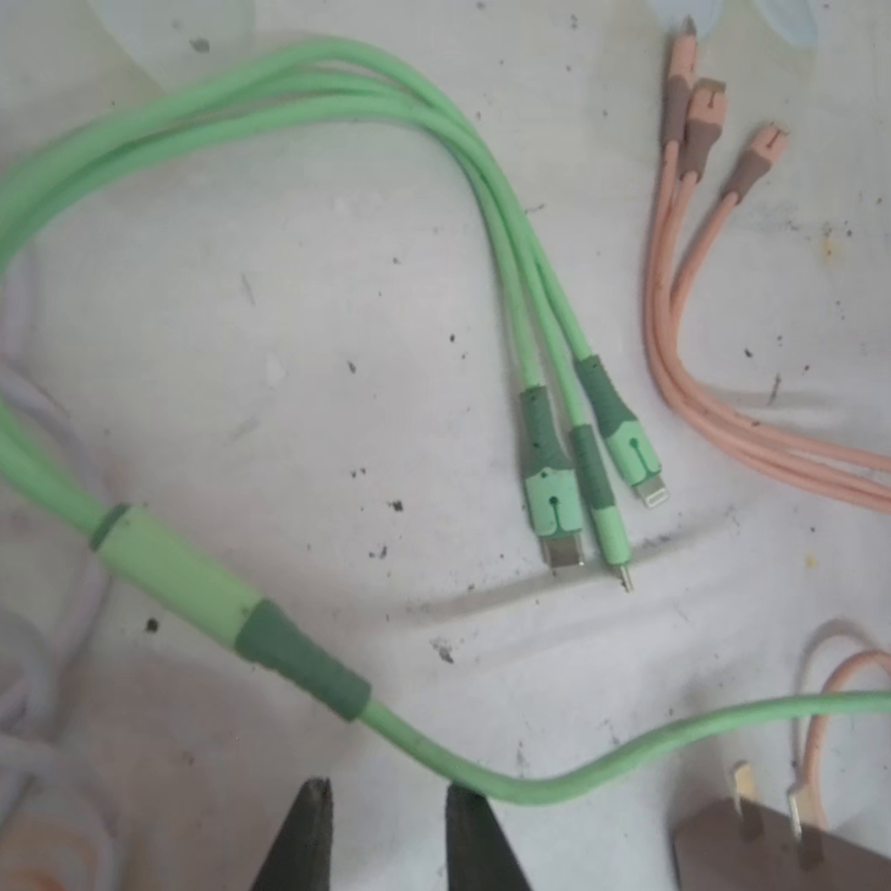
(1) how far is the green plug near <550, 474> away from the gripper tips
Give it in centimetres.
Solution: 7.5
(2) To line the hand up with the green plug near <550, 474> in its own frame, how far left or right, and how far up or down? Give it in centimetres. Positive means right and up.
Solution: [3.6, 3.2]
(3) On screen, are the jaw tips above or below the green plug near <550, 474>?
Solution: below
